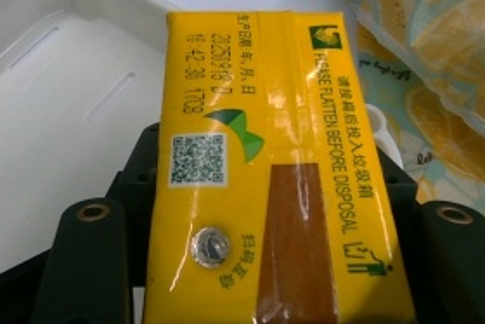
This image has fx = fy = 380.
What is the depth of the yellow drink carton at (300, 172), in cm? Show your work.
Real span: about 4.5 cm
Edges: (158, 172), (381, 172)
Span in pixels = 381 - 158 = 223 px
Distance = focal length * real span / span in pixels = 380 * 4.5 / 223 = 7.7 cm
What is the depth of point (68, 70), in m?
0.205
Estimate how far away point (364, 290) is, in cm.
6.4
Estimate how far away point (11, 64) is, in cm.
20.4
